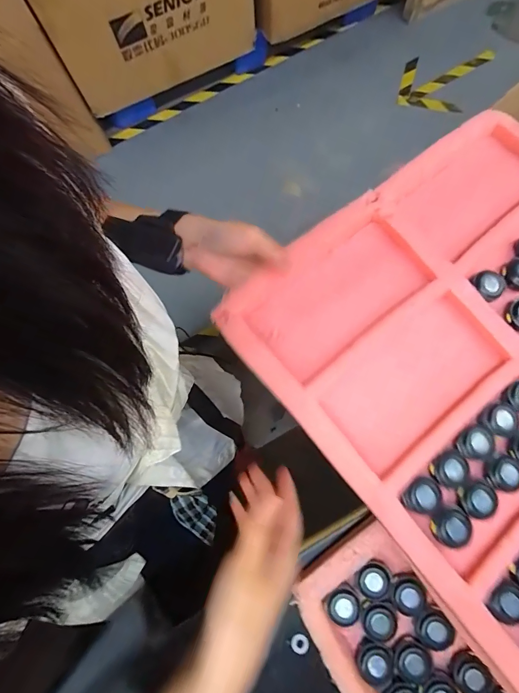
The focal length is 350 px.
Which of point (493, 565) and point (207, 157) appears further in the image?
point (207, 157)

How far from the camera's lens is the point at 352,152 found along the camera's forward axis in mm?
1390

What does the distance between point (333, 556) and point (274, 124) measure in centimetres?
157.0

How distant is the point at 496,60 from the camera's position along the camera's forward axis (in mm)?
1385

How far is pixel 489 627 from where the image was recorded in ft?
0.798

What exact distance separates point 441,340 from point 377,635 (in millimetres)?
252

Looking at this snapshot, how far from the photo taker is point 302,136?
141.9 cm

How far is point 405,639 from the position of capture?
0.917ft

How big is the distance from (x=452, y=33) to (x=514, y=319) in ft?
5.857

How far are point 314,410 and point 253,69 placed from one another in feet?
5.376

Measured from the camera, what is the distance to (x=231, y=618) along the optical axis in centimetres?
19.8

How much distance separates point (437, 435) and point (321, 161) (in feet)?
4.675

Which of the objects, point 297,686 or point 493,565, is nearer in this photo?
point 493,565

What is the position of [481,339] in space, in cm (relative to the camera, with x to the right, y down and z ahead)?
(19.7, -0.6, 30.3)

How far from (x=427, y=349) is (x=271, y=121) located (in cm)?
145.8

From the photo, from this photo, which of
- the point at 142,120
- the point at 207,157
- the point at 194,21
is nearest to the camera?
the point at 194,21

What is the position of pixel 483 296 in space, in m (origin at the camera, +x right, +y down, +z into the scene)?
(0.204, -0.045, 0.311)

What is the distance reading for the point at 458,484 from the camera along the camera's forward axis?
27.0cm

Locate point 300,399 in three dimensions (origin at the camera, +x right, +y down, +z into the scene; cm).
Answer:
(3.4, 4.3, 27.9)

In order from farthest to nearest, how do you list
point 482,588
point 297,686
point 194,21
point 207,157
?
point 207,157, point 194,21, point 297,686, point 482,588

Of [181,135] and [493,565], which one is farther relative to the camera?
[181,135]

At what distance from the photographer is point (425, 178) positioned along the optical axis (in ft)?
1.109

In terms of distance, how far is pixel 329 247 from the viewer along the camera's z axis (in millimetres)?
317
